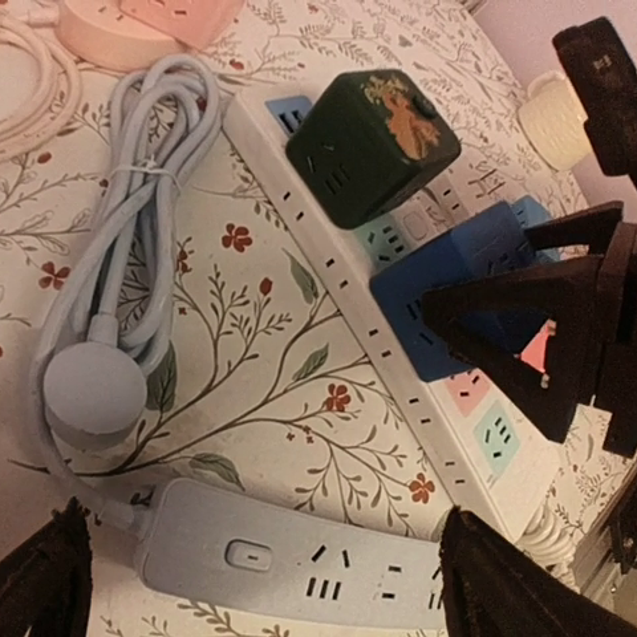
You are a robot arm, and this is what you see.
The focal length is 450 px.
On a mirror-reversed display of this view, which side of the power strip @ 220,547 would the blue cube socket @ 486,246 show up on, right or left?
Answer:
left
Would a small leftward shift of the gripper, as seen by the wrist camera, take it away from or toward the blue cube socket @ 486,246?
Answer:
away from
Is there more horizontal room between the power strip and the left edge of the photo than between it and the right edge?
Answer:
no
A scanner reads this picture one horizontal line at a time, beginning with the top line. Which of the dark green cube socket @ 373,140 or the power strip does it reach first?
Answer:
the dark green cube socket
